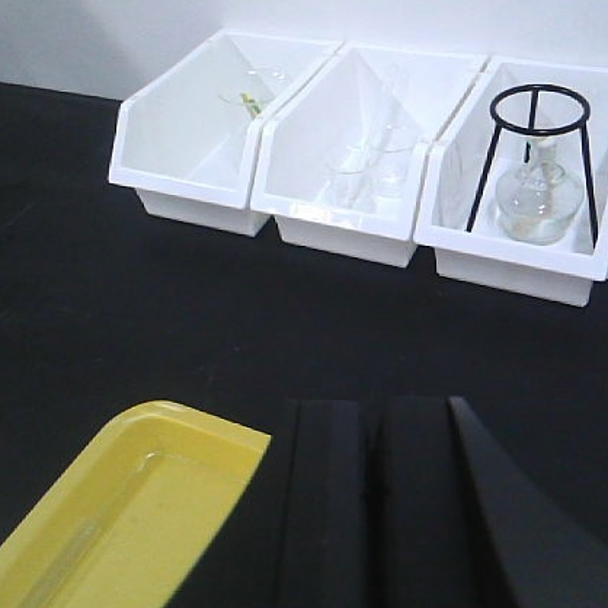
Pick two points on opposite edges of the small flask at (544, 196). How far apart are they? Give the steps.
Physical size ≈ 7.1 cm
Endpoints: (509, 170), (572, 217)
Size in pixels = √((572 − 509)² + (217 − 170)²) = 79 px
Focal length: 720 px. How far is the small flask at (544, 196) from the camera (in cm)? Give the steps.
Depth = focal length × physical size / size in pixels = 720 × 7.1 / 79 = 64.7 cm
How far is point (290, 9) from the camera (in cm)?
77.6
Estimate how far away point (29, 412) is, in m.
0.560
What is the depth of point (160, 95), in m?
0.732
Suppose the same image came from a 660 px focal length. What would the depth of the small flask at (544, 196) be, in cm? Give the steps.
Depth = focal length × physical size / size in pixels = 660 × 7.1 / 79 = 59.3 cm
